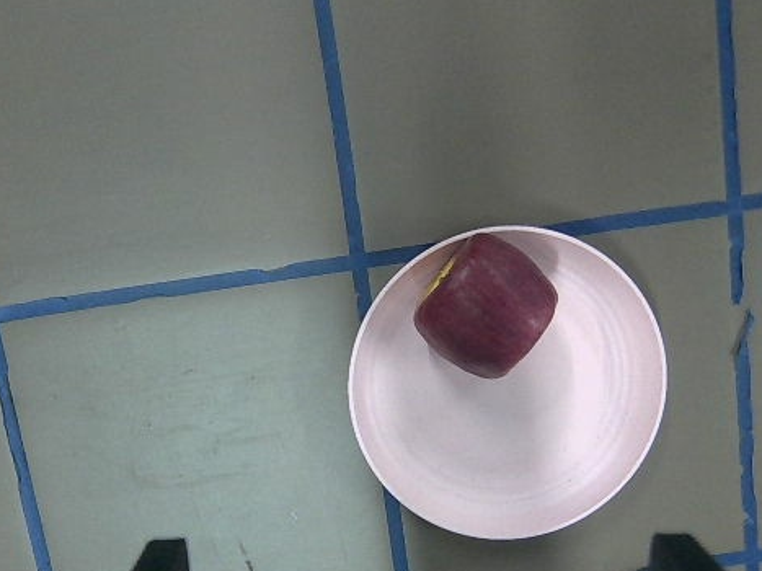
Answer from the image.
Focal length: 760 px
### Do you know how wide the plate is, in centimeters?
Roughly 19.5 centimeters

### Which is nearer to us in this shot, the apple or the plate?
The apple

